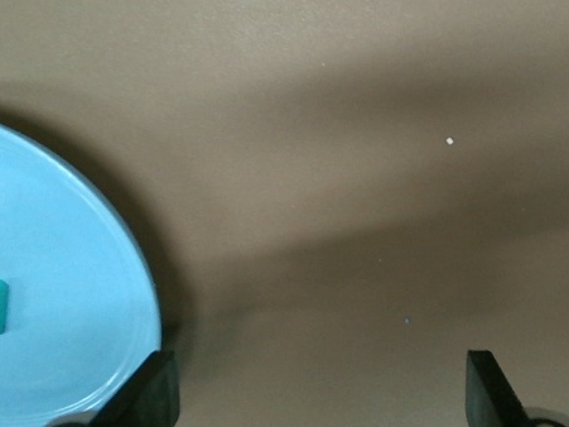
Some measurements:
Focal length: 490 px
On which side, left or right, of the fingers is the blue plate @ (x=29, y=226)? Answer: left
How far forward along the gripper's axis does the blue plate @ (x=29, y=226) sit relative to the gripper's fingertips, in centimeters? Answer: roughly 6.5 centimeters
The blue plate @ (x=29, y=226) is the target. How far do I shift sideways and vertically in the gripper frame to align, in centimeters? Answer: left 14.2 centimeters, up 3.3 centimeters
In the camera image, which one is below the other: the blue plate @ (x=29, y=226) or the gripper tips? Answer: the gripper tips
